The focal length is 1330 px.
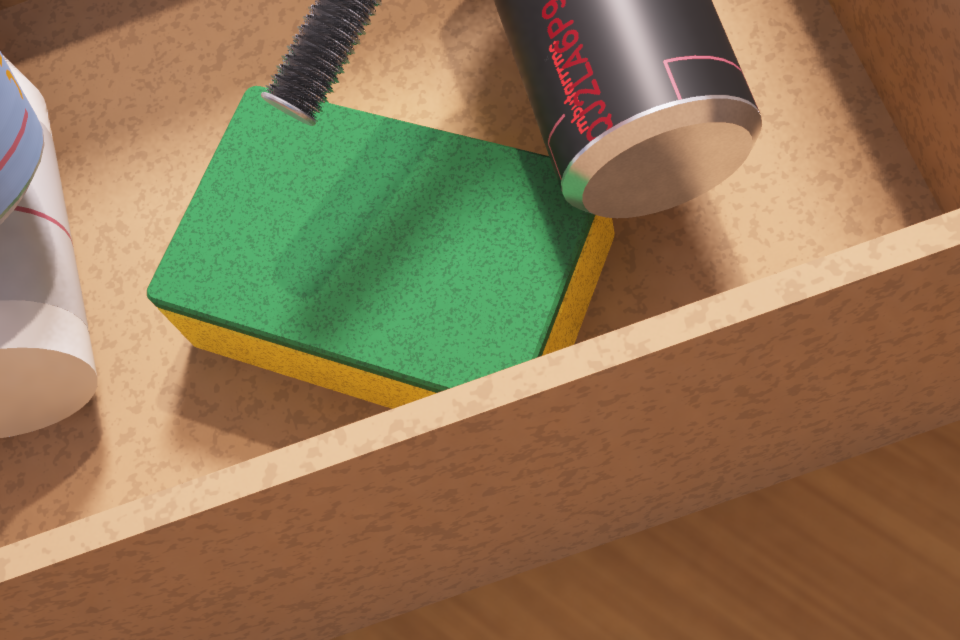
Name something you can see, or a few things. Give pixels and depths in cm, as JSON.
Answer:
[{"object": "sponge", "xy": [377, 254], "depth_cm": 36.3}]

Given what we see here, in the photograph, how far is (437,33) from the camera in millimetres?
434

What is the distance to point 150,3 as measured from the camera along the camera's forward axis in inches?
18.14

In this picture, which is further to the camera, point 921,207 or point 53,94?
point 53,94

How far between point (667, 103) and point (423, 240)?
0.084 metres

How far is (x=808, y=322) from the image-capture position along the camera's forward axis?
26.2cm

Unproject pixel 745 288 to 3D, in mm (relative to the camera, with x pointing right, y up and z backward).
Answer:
(51, 6, -253)

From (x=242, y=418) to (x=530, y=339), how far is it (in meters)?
0.098

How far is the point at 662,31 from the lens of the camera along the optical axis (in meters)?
0.318

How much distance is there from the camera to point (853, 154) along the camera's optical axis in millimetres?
391

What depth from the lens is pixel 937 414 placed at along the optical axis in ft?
1.135

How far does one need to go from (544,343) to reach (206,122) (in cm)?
15.6

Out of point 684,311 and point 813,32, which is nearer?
point 684,311

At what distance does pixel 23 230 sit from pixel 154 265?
0.161 ft

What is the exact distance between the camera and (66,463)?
395 millimetres

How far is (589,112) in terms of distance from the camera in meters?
0.318

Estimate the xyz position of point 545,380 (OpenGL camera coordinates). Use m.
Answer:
(0.013, -0.012, -0.253)

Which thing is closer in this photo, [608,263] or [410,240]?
[410,240]
